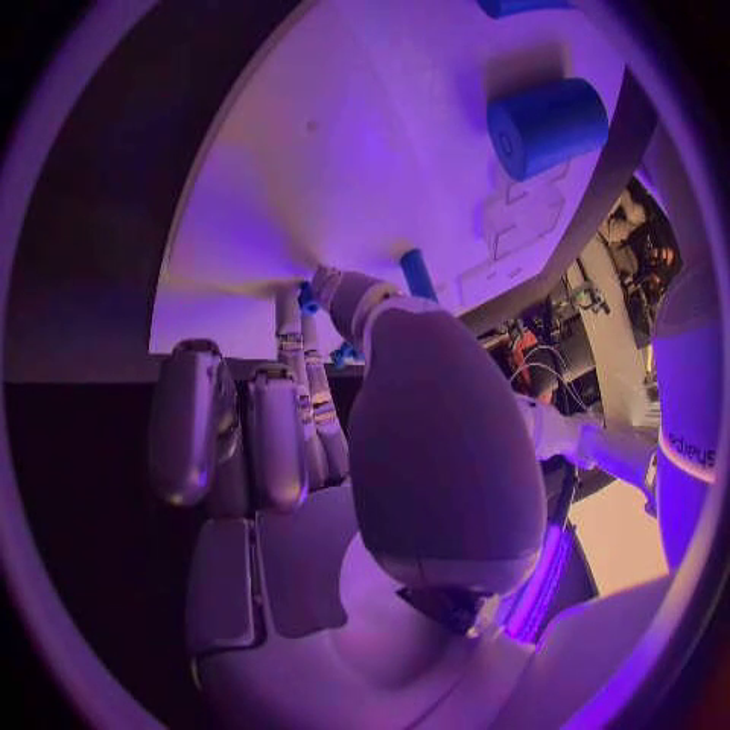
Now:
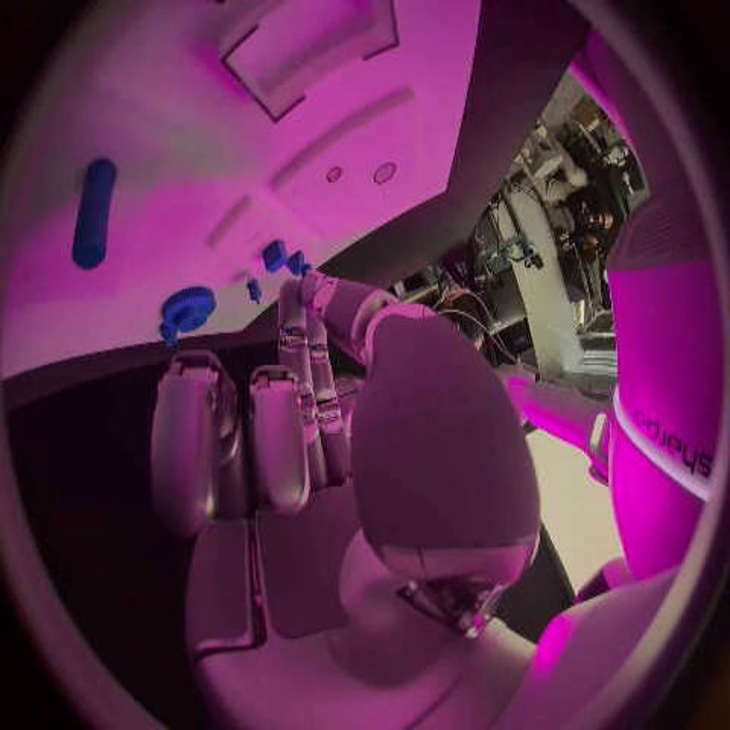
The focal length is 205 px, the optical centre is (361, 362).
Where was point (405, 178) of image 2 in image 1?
[521, 269]
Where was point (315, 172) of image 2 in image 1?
[483, 271]
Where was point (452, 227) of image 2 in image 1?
[537, 290]
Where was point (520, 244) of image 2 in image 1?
[589, 291]
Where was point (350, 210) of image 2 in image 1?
[485, 289]
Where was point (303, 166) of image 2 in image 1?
[480, 267]
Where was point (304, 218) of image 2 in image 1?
[462, 294]
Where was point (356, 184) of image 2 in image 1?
[497, 276]
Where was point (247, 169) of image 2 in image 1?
[455, 266]
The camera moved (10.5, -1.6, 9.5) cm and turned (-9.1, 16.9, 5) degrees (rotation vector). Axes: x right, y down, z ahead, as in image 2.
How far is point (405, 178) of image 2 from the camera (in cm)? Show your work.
Same point in image 1: (521, 269)
Lens distortion: too large to triangulate
Depth by eye ≈ 18.1 cm
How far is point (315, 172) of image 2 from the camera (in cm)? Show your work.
Same point in image 1: (483, 271)
Lens distortion: too large to triangulate
Depth by eye ≈ 12.7 cm
